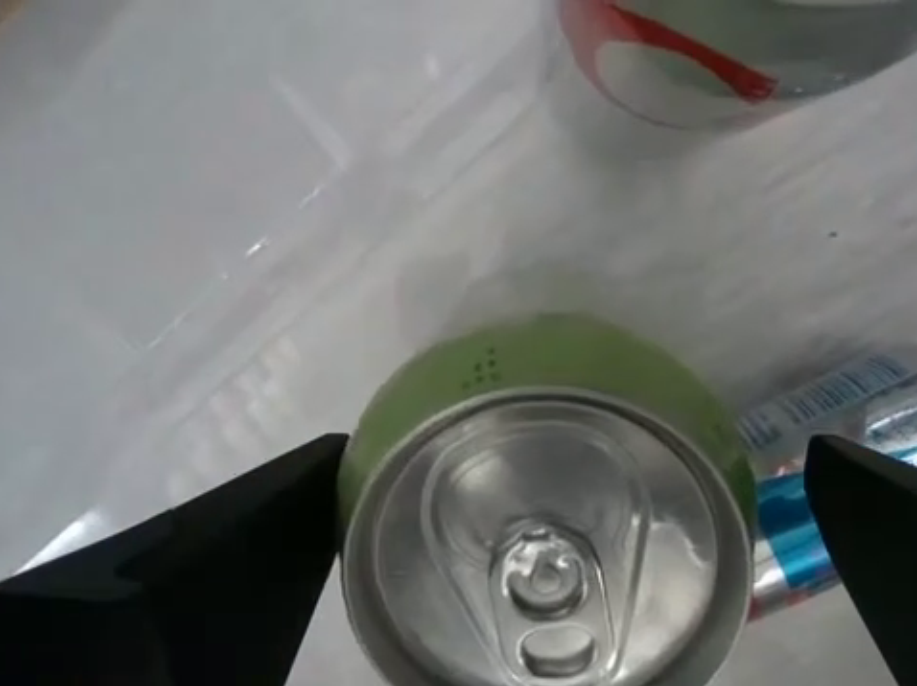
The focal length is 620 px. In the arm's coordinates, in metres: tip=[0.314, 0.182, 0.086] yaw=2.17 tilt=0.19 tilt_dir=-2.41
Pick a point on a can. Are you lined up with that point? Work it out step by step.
Can: at (547, 481)
Going straight down, the gripper lands at: (574, 459)
Error right in the image ≈ -0.005 m
Error up in the image ≈ 0.006 m (as if seen from straight overhead; perspective puts the point's pixel below the landing spot)
Image right, in the arm's axes = (cos(yaw), sin(yaw)) = (cos(2.17), sin(2.17)) = (-0.564, 0.826)
Image up, in the arm's axes = (-sin(yaw), cos(yaw)) = (-0.826, -0.564)
Move = error right * image right + error up * image up = -0.005 * (-0.564, 0.826) + 0.006 * (-0.826, -0.564) = (-0.002, -0.008) m
Goal = tip + move = (0.314, 0.182) + (-0.002, -0.008) = (0.312, 0.174) m
Length of the move = sqrt((-0.002)^2 + (-0.008)^2) = 0.008 m
Lined up (within 0.02 m)? 0.008 < 0.02, so yes
